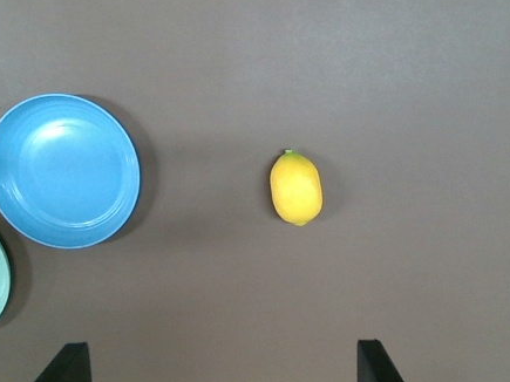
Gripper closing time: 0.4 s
How far away does the lemon at [296, 189] sit from the point where this was shot in metres? Number only.
0.527
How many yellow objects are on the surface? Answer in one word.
One
Which way is the lemon at [296, 189] from the gripper, left or right?
right
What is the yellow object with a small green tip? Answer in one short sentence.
It is a lemon.
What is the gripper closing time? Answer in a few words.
0.4 s
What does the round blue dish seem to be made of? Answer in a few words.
Glazed ceramic or plastic
